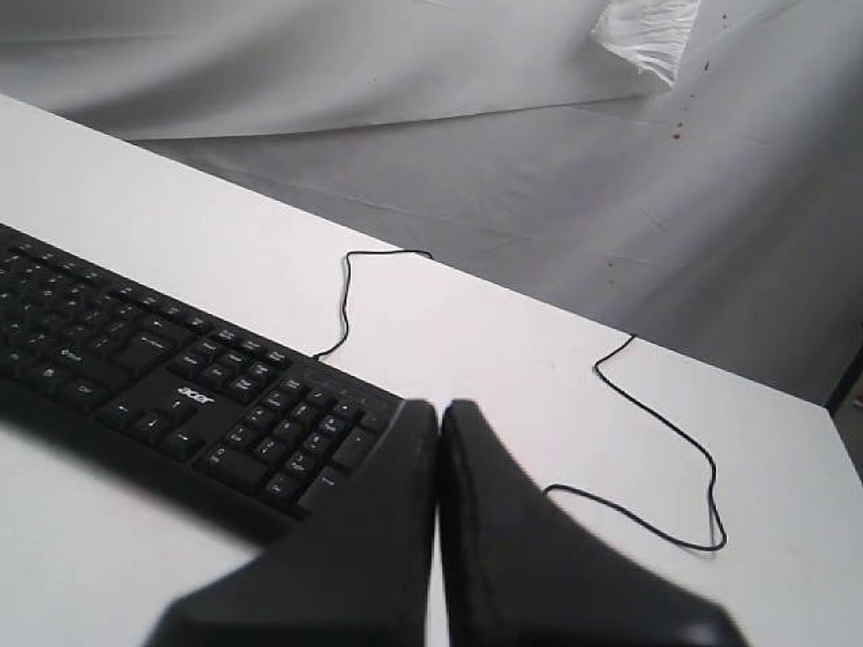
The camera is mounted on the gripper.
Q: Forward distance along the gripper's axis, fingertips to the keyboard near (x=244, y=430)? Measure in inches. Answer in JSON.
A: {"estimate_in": 8.9}
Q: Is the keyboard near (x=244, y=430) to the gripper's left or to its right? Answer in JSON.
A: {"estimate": "left"}
